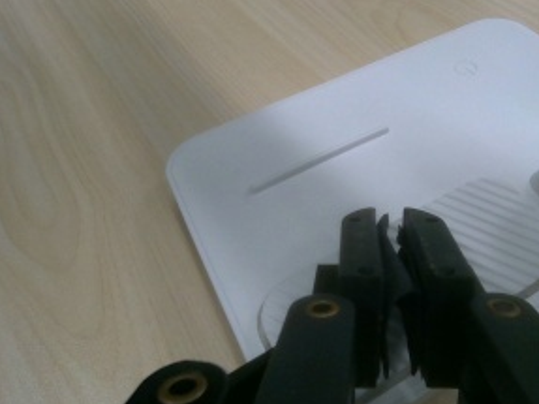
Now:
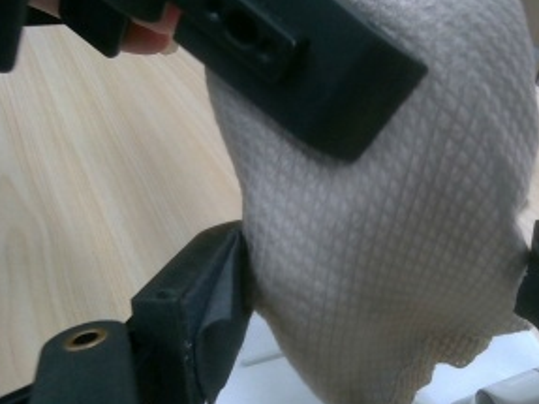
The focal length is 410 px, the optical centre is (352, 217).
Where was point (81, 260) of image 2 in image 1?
[76, 103]
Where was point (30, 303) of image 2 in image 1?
[28, 150]
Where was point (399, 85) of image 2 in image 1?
out of view
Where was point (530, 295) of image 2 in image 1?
on the gripper
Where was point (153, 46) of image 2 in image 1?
out of view
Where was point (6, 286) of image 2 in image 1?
[0, 137]
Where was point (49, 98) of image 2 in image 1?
out of view
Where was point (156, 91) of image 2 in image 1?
out of view
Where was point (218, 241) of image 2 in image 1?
on the gripper
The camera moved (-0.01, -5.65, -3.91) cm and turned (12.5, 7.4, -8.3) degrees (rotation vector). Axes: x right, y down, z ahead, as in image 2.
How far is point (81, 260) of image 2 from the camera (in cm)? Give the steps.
In image 1: (76, 103)
Lens distortion: small
Without the rotation = (76, 103) rotated by (-12.5, -7.4, 8.3) degrees = (22, 145)
Disparity in y = 145 - 260 = -115 px
Pixels from centre = 145 - 217 = -72 px
Depth = (focal length * move down - pixels from centre * move ahead) / disparity = (410 * (-5.65) - (-72) * (-3.91)) / (-115) = (-2316.5 - 281.52) / (-115) = -2598.02 / (-115) = 22.6 cm
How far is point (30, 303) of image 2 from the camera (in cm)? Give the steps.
In image 1: (28, 150)
Lens distortion: small
Without the rotation = (28, 150) rotated by (-12.5, -7.4, 8.3) degrees = (-49, 183)
Disparity in y = 183 - 303 = -120 px
Pixels from centre = 183 - 217 = -34 px
Depth = (focal length * move down - pixels from centre * move ahead) / disparity = (410 * (-5.65) - (-34) * (-3.91)) / (-120) = (-2316.5 - 132.94) / (-120) = -2449.44 / (-120) = 20.4 cm
